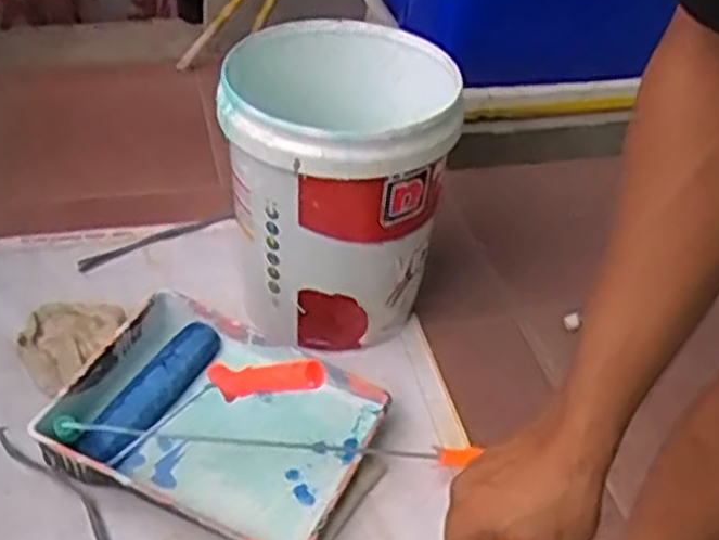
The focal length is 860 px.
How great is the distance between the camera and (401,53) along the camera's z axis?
102.9 cm

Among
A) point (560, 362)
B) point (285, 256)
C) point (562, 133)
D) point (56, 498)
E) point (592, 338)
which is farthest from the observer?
point (562, 133)

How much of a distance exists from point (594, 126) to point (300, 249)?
570 millimetres

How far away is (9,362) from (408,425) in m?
0.489

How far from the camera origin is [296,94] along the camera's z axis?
105.0 cm

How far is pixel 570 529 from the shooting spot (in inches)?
19.01

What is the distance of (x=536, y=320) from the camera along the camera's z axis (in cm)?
117.9

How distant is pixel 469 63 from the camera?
54.10 inches

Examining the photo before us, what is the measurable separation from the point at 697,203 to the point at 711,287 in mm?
49

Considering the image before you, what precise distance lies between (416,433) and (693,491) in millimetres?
399

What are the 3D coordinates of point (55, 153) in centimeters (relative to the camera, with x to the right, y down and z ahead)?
(-48.4, -18.6, 136.1)

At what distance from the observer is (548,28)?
1.332 m

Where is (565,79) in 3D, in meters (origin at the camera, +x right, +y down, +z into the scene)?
(0.321, -0.297, 1.344)

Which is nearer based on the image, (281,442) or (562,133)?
(281,442)

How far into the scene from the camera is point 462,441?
1011 millimetres

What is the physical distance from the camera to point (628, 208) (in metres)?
0.451

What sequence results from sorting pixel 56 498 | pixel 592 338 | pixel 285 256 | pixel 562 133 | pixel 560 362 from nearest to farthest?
pixel 592 338 → pixel 56 498 → pixel 285 256 → pixel 560 362 → pixel 562 133

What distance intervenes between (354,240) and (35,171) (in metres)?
0.615

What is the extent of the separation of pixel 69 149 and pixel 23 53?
203mm

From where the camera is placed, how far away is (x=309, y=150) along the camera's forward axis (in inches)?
35.40

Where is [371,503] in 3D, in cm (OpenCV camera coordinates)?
(1.3, 25.7, 94.0)

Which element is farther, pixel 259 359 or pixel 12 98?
pixel 12 98

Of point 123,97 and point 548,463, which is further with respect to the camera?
point 123,97
